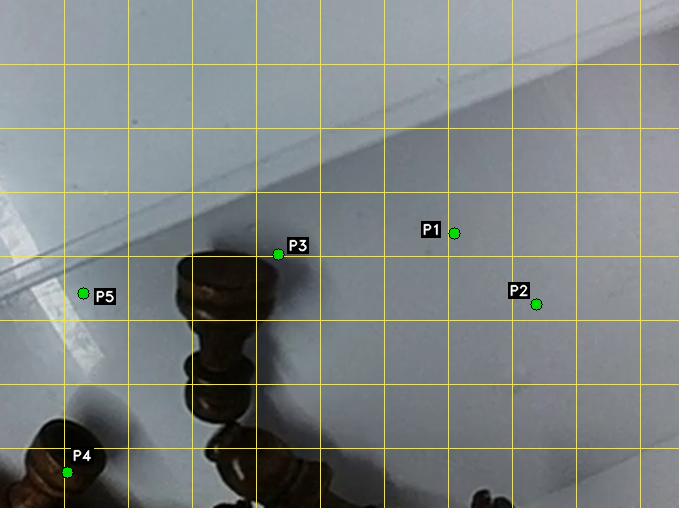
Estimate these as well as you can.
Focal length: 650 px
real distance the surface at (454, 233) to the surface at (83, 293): 6.4 cm
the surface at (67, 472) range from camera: 10.3 cm
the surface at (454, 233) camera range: 10.5 cm
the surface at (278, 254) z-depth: 10.6 cm
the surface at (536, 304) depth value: 10.8 cm
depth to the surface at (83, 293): 10.8 cm
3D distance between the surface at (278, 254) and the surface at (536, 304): 4.4 cm
